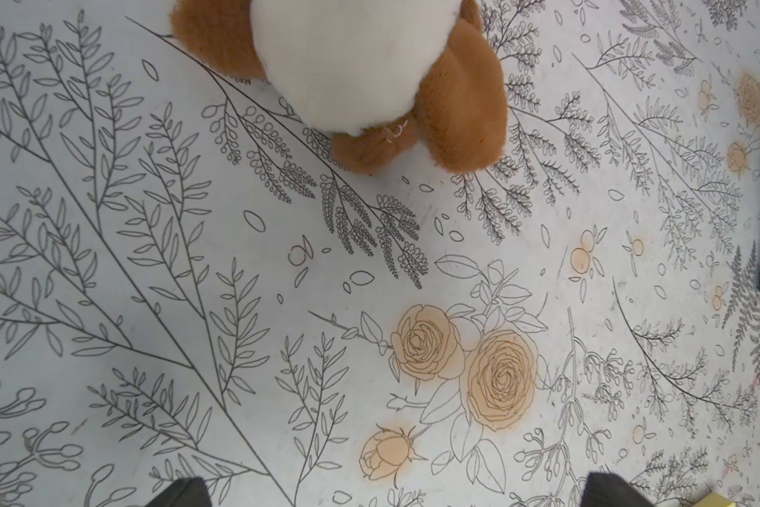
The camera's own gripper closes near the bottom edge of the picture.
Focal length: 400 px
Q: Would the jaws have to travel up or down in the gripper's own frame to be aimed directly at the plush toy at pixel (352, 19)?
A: up
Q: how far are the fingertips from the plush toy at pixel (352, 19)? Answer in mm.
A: approx 109 mm
